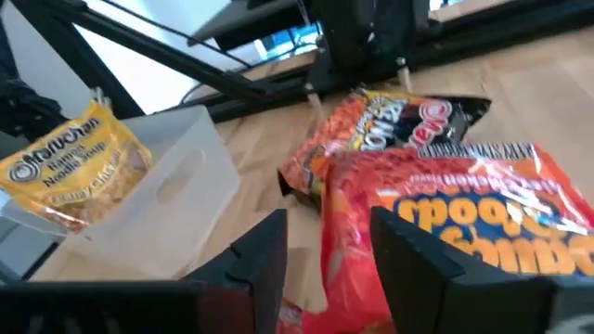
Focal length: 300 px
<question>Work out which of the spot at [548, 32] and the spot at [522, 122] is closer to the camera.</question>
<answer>The spot at [522, 122] is closer.</answer>
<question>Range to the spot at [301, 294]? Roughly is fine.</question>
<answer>It's roughly 19 centimetres from the lens.</answer>
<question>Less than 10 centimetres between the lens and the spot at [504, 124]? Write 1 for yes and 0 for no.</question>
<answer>0</answer>
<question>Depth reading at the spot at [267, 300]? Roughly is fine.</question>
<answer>Roughly 7 centimetres from the viewpoint.</answer>
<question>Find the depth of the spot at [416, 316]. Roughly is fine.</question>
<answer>It's about 7 centimetres away.</answer>
